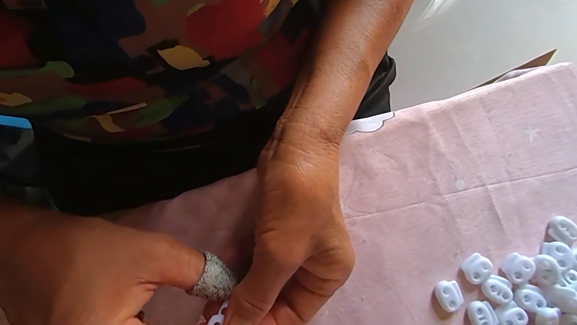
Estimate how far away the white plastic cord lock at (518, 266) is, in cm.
21.7
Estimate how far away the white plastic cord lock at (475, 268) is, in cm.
22.0
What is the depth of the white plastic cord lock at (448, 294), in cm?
21.7
